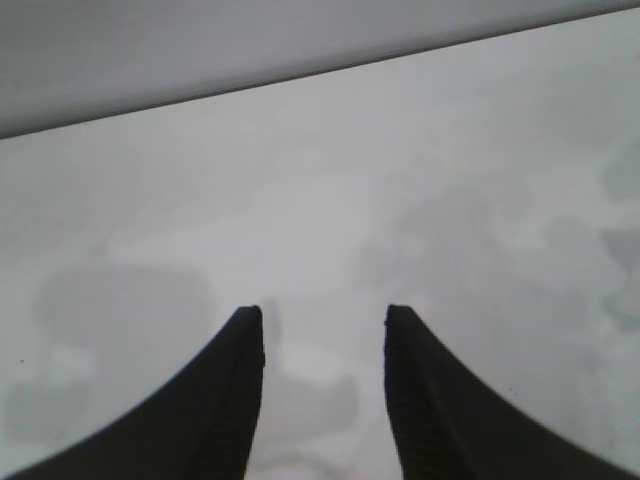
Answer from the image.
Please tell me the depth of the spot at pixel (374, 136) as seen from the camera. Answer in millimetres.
330mm
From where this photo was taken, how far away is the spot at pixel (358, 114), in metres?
0.334m
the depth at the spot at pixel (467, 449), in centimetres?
6.8cm
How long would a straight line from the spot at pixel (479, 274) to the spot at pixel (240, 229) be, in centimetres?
14.6cm
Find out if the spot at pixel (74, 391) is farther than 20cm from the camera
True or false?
true
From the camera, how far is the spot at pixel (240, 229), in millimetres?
294mm
